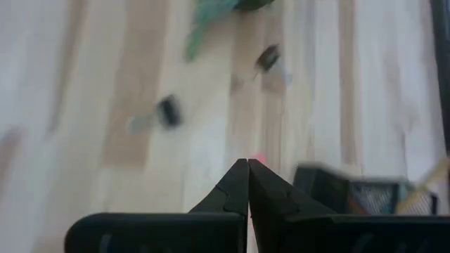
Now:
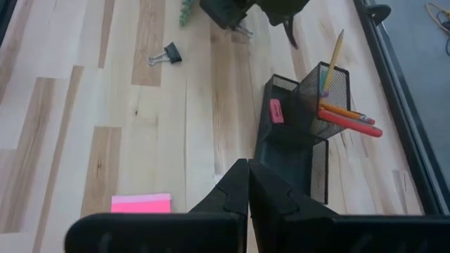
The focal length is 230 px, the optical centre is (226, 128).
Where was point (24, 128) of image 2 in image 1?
out of view
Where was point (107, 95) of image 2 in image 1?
[58, 185]
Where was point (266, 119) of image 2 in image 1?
hidden
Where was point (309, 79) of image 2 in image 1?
[368, 188]
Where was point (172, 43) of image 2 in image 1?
[171, 97]
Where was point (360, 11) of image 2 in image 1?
[439, 46]
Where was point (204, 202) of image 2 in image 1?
on the gripper
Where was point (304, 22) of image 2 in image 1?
[363, 60]
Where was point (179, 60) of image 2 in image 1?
[179, 122]
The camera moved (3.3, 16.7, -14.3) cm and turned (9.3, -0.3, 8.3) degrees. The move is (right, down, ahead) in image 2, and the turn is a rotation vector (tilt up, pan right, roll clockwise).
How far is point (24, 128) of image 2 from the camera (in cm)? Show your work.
In image 1: out of view, so can't triangulate
Estimated depth ≈ 30.9 cm
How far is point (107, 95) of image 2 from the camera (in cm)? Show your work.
In image 1: (58, 185)
Lens distortion: small
Without the rotation = (58, 185) rotated by (-9.3, 0.3, -8.3) degrees = (62, 252)
Shift in y = 252 − 95 = 157 px
Pixels from centre = 252 − 128 = 124 px
Depth = (focal length × move down − pixels from centre × move ahead) / shift = (230 × 16.7 − 124 × (-14.3)) / 157 = (3841 − (-1773.2)) / 157 = 5614.2 / 157 = 35.8 cm
